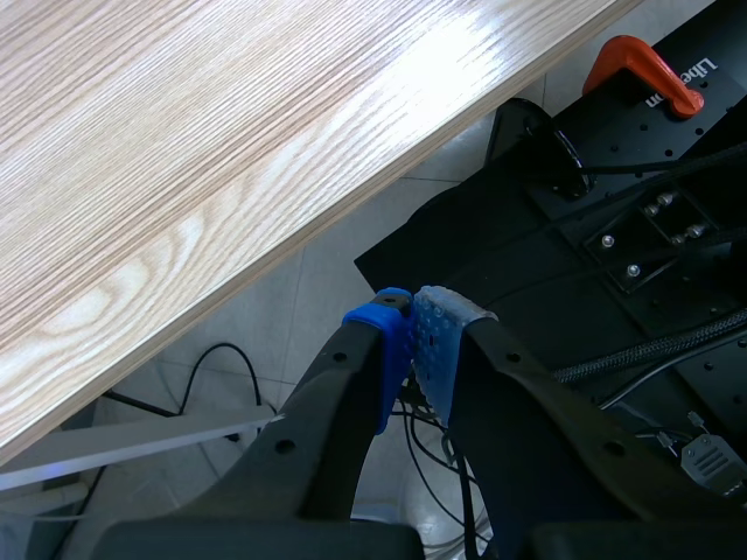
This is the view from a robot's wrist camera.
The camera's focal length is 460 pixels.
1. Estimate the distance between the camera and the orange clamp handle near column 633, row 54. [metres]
0.382
